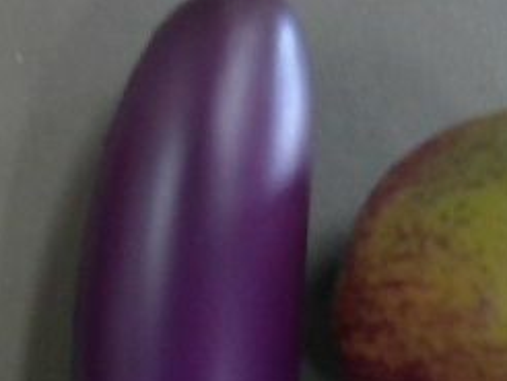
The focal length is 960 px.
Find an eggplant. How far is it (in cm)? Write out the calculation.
Location: (194, 244)
Edges: (75, 354), (300, 351)
Size in the image = √((300 - 75)² + (354 - 351)²) = 225 px
True size ≈ 4.0 cm
Distance from the camera = focal length × true size / size in the image = 960 × 4.0 / 225 = 17.1 cm
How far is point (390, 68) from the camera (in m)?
0.214
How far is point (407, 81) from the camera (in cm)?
21.5
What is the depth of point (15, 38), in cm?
19.6
